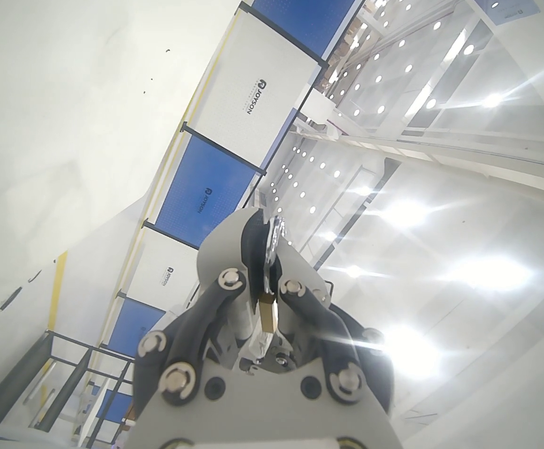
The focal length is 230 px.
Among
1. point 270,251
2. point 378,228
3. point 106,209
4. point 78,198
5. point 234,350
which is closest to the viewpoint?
point 234,350

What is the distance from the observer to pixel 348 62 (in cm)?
675.8

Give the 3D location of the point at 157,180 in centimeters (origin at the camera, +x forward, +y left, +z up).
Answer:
(297.2, 151.0, 57.9)

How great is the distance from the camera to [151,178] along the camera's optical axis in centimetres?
56.6

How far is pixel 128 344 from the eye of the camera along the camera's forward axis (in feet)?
12.697

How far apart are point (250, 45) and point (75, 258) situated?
2674 mm

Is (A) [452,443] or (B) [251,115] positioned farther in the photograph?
(A) [452,443]

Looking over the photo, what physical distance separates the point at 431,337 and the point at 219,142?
4714 mm

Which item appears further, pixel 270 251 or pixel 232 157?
pixel 232 157

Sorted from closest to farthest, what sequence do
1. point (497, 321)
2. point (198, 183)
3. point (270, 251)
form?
point (270, 251) → point (198, 183) → point (497, 321)

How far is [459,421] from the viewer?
346.5 cm

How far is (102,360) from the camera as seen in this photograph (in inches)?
128.08

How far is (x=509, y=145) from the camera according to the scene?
326.7 cm

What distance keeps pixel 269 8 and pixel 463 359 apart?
5.641 m

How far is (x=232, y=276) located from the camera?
90 mm

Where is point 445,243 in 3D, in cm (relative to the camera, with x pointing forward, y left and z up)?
(392.9, -308.5, -33.9)

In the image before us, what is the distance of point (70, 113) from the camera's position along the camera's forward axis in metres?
0.198

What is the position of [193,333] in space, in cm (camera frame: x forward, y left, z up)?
(7.0, 2.5, -3.5)

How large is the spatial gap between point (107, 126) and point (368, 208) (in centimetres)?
549.1

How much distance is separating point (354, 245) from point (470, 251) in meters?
2.088

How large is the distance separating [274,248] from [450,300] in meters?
4.859

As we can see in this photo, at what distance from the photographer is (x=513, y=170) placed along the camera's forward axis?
3.245 metres

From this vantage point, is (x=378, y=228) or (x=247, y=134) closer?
(x=247, y=134)
